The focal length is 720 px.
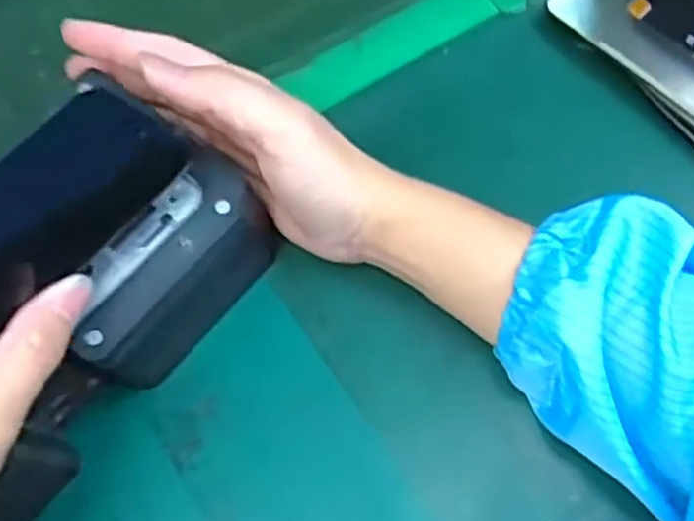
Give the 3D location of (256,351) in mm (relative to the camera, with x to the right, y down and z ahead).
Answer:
(-42, 47, 385)

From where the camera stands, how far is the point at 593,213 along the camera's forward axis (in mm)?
316

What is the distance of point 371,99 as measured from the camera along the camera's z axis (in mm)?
427

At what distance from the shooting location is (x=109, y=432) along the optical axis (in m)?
0.384

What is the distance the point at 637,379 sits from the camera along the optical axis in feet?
0.943

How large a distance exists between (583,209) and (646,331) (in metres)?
0.068

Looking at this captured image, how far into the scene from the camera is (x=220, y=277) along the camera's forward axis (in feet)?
1.218

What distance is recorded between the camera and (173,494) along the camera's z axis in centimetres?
36.7

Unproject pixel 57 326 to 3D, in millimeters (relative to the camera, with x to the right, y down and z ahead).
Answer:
(-107, 26, 311)

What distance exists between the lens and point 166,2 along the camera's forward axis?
487 mm

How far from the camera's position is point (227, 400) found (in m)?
0.381

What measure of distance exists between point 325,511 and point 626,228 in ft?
0.645

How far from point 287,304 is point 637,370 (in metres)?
0.184

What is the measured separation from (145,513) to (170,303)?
102mm

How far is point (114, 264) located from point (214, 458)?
10.4 centimetres

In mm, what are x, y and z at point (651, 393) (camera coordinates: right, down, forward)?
(128, 57, 281)

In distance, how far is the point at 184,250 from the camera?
35.0cm

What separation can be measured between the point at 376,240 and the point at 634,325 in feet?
0.416
